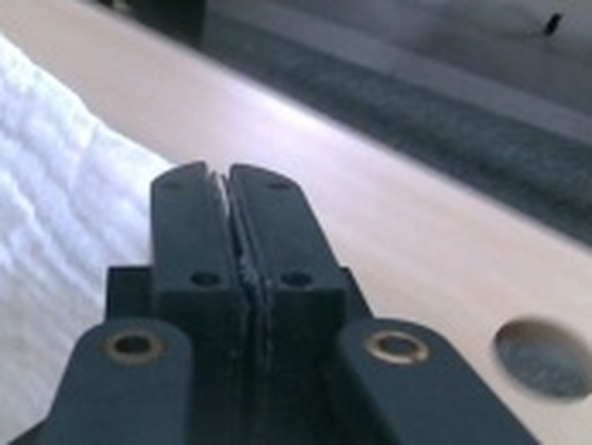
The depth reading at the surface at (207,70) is 0.56 metres.
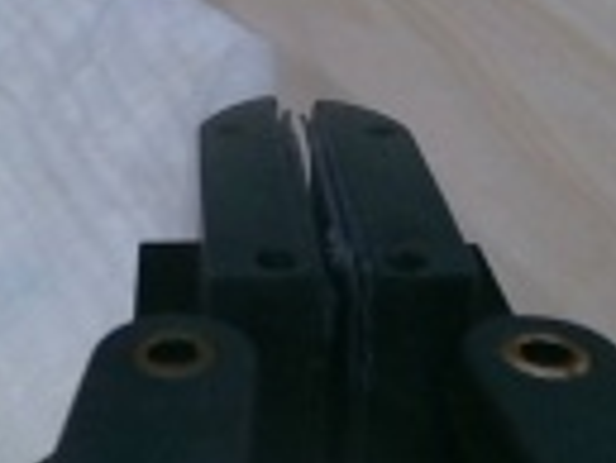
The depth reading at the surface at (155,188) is 0.22 metres.
